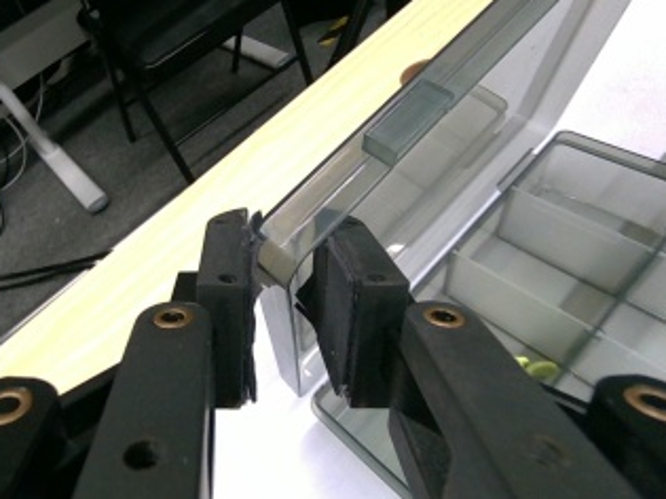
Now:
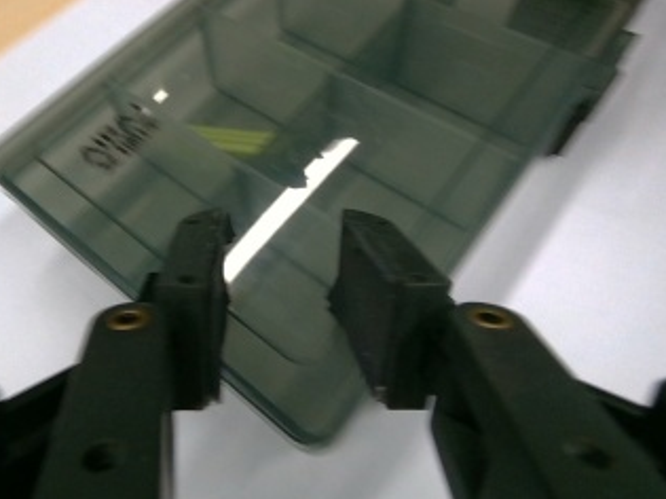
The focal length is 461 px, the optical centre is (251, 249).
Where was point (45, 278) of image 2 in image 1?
[321, 468]
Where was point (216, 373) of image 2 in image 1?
on the gripper
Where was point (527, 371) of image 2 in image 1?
on the gripper
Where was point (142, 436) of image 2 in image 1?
on the gripper
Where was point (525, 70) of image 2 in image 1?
out of view
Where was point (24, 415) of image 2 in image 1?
on the gripper
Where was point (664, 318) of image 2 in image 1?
out of view
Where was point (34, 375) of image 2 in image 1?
out of view
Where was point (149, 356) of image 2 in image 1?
on the gripper
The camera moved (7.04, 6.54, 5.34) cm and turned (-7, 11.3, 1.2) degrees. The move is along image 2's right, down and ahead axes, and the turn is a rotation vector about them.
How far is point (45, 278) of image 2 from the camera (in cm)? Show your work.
Match in image 1: (321, 468)
Lens distortion: small
Without the rotation = (321, 468) rotated by (7, -11.3, -1.2) degrees = (232, 400)
Disparity in x = 232 - 45 = 187 px
Pixels from centre = 232 - 251 = -19 px
Depth = (focal length * move right - pixels from centre * move ahead) / disparity = (461 * 7.04 - (-19) * 5.34) / 187 = (3245.44 - (-101.46)) / 187 = 3346.9 / 187 = 17.9 cm
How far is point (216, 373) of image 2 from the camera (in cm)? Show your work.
Match in image 1: it moves with the camera, so can't triangulate
Depth: about 8.4 cm
